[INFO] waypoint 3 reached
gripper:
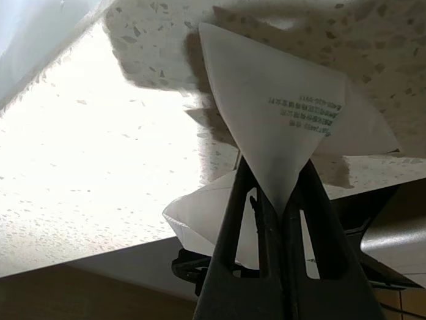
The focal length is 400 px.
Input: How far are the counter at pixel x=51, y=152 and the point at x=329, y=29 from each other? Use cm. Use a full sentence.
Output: The 3D distance between the counter at pixel x=51, y=152 and the point at x=329, y=29 comes to 13.2 cm.
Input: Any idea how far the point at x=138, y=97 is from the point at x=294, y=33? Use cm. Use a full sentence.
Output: The direct distance between the point at x=138, y=97 and the point at x=294, y=33 works out to 6.1 cm.
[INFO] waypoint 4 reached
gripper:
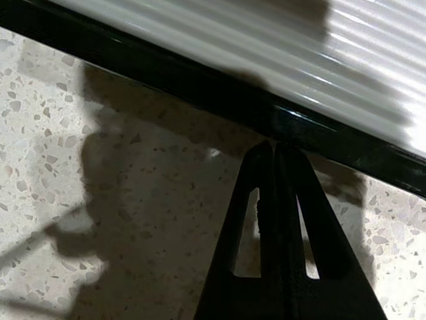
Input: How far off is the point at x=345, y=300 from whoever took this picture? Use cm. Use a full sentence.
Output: The z-distance from the camera to the point at x=345, y=300 is 7.6 cm.
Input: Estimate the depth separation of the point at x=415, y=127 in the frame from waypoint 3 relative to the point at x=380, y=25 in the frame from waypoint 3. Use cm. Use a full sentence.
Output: Seen from the camera, the point at x=415, y=127 in the frame from waypoint 3 lies further off than the point at x=380, y=25 in the frame from waypoint 3 by about 3.2 cm.
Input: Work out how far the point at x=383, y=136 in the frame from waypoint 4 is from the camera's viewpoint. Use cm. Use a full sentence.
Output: The scene depth at the point at x=383, y=136 in the frame from waypoint 4 is 9.2 cm.
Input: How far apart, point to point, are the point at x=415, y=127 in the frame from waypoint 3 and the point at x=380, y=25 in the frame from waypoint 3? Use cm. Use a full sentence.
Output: A straight line from the point at x=415, y=127 in the frame from waypoint 3 to the point at x=380, y=25 in the frame from waypoint 3 would be 4.7 cm long.
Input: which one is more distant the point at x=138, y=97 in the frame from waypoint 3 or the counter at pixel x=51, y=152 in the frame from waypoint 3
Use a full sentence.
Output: Depth comparison of the point at x=138, y=97 in the frame from waypoint 3 and the counter at pixel x=51, y=152 in the frame from waypoint 3: the farther is the counter at pixel x=51, y=152 in the frame from waypoint 3.
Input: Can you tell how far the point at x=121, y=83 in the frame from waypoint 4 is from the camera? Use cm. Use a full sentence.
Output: The point at x=121, y=83 in the frame from waypoint 4 is at a depth of 16.1 cm.
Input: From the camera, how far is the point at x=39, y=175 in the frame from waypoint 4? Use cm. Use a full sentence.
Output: The point at x=39, y=175 in the frame from waypoint 4 sits 16.8 cm from the camera.
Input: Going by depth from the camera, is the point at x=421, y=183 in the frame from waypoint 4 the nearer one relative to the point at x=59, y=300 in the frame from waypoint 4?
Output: yes
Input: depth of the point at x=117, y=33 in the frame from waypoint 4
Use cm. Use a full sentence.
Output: The image puts the point at x=117, y=33 in the frame from waypoint 4 at a depth of 9.3 cm.
